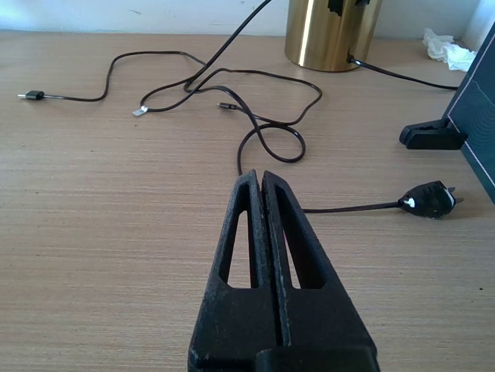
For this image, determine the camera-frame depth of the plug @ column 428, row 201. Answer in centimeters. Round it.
31 centimeters or so.
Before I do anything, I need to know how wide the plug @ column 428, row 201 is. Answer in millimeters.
Around 44 millimeters across.
